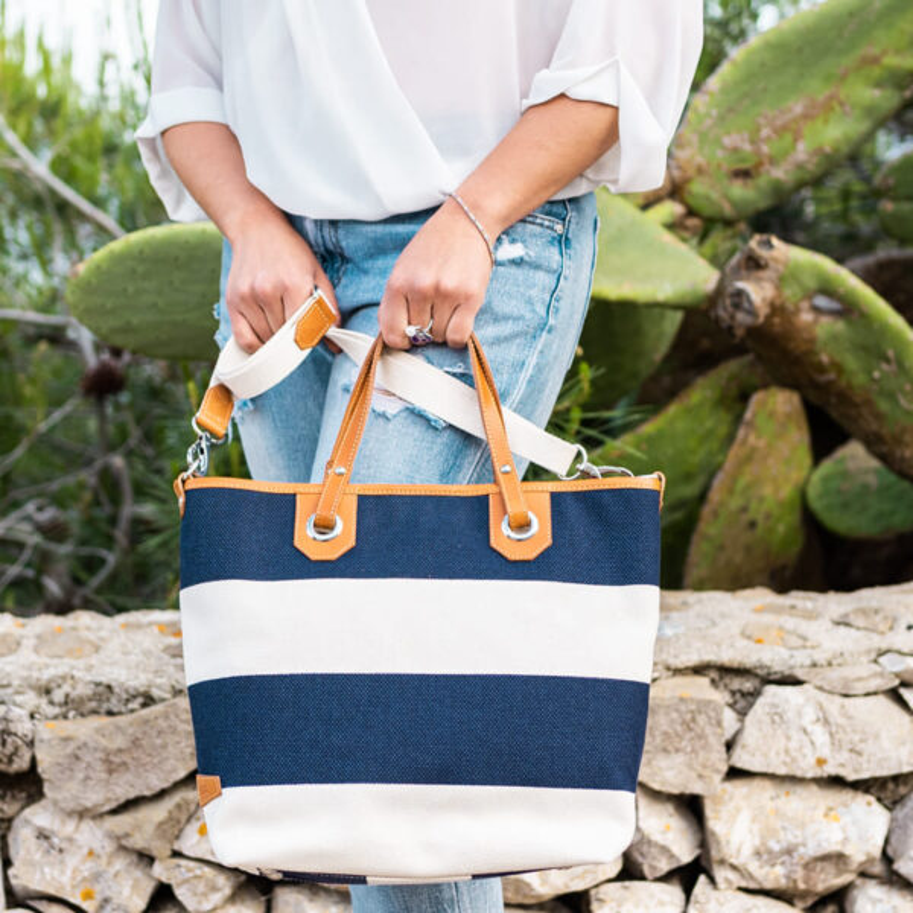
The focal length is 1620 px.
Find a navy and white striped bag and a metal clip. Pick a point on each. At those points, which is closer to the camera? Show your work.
Navy and white striped bag: pixel (413, 655), depth ≈ 119.4 cm
Metal clip: pixel (197, 458), depth ≈ 140.2 cm
Compare the depths: 119.4 < 140.2
Closer: navy and white striped bag
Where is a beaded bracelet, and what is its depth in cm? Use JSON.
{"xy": [475, 222], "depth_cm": 122.9}
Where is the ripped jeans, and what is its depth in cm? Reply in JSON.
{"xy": [404, 429], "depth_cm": 127.0}
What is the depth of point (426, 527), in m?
1.212
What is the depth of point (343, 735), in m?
1.185
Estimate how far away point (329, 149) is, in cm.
129.9
